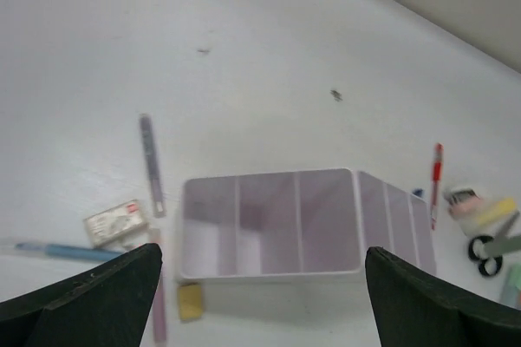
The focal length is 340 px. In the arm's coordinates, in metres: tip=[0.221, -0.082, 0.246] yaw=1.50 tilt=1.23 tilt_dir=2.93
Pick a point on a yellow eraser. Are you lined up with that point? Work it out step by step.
Yellow eraser: at (189, 294)
Where the gripper would land if lowered vertically: (190, 293)
Offset right in the image ≈ -0.001 m
Offset up in the image ≈ -0.001 m
Image right, in the arm's axes = (cos(yaw), sin(yaw)) = (cos(1.50), sin(1.50)) = (0.071, 0.997)
Image up, in the arm's axes = (-sin(yaw), cos(yaw)) = (-0.997, 0.071)
Move = offset right * image right + offset up * image up = -0.001 * (0.071, 0.997) + (-0.001) * (-0.997, 0.071) = (0.001, -0.001) m
Goal = tip + move = (0.221, -0.082) + (0.001, -0.001) = (0.222, -0.083) m
Distance to move = sqrt(0.001^2 + (-0.001)^2) = 0.001 m
Lined up (within 0.02 m)? 0.001 < 0.02, so yes
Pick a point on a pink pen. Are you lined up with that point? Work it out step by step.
Pink pen: at (159, 305)
Where the gripper would land if lowered vertically: (190, 293)
Offset right in the image ≈ -0.029 m
Offset up in the image ≈ -0.012 m
Image right, in the arm's axes = (cos(yaw), sin(yaw)) = (cos(1.50), sin(1.50)) = (0.071, 0.997)
Image up, in the arm's axes = (-sin(yaw), cos(yaw)) = (-0.997, 0.071)
Move = offset right * image right + offset up * image up = -0.029 * (0.071, 0.997) + (-0.012) * (-0.997, 0.071) = (0.010, -0.030) m
Goal = tip + move = (0.221, -0.082) + (0.010, -0.030) = (0.231, -0.112) m
Distance to move = sqrt(0.010^2 + (-0.030)^2) = 0.032 m
Lined up (within 0.02 m)? 0.032 >= 0.02, so no
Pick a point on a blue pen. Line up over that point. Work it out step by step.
Blue pen: at (22, 247)
Where the gripper would land if lowered vertically: (190, 293)
Offset right in the image ≈ -0.158 m
Offset up in the image ≈ 0.037 m
Image right, in the arm's axes = (cos(yaw), sin(yaw)) = (cos(1.50), sin(1.50)) = (0.071, 0.997)
Image up, in the arm's axes = (-sin(yaw), cos(yaw)) = (-0.997, 0.071)
Move = offset right * image right + offset up * image up = -0.158 * (0.071, 0.997) + 0.037 * (-0.997, 0.071) = (-0.048, -0.155) m
Goal = tip + move = (0.221, -0.082) + (-0.048, -0.155) = (0.173, -0.237) m
Distance to move = sqrt((-0.048)^2 + (-0.155)^2) = 0.162 m
Lined up already (within 0.02 m)? 0.162 >= 0.02, so no
